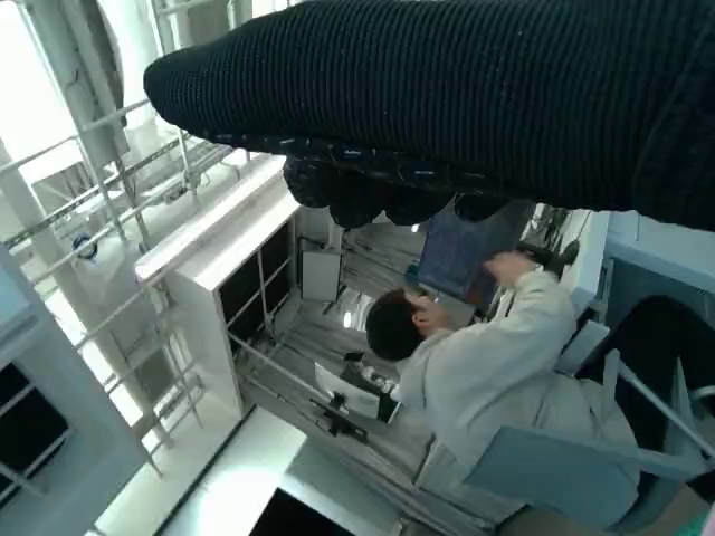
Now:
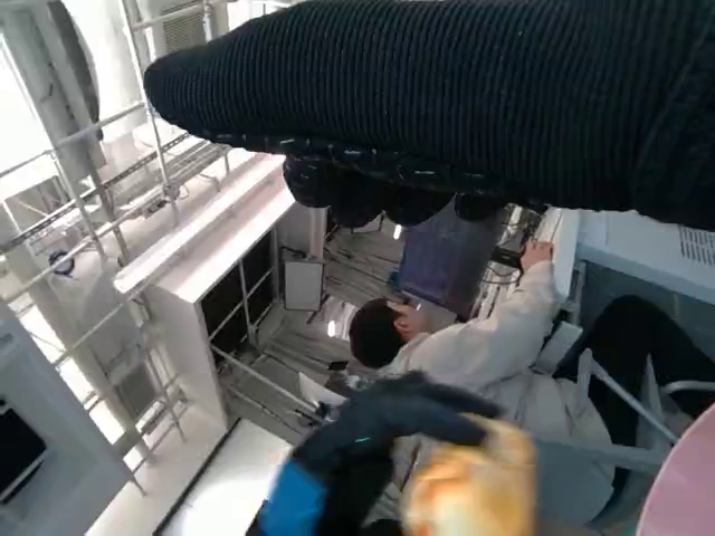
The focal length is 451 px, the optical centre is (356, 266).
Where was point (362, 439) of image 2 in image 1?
moved
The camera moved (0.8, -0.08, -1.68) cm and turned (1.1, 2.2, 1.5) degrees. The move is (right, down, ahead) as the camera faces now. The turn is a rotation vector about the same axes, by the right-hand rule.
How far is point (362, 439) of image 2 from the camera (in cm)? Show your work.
Match in image 1: it moved, so can't triangulate
Depth by eye: about 22.4 cm
